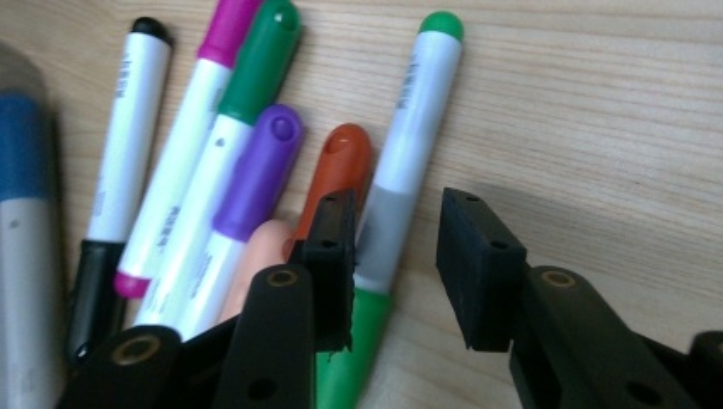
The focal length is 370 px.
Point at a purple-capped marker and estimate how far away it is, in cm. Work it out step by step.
Pixel: (261, 169)
Edges: (216, 214), (253, 231)
Apparent size = sqrt((253 - 216)^2 + (231 - 214)^2) = 41 px
Physical size: about 1.4 cm
Distance = focal length * physical size / apparent size = 370 * 1.4 / 41 = 12.6 cm
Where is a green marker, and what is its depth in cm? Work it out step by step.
Pixel: (341, 368)
Edges: (366, 204), (412, 219)
Apparent size = sqrt((412 - 366)^2 + (219 - 204)^2) = 48 px
Physical size: about 1.4 cm
Distance = focal length * physical size / apparent size = 370 * 1.4 / 48 = 10.8 cm
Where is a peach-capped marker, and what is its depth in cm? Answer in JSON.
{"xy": [271, 237], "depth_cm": 11.8}
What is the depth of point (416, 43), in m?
0.114
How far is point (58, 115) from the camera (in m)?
0.168
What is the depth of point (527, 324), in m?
0.068
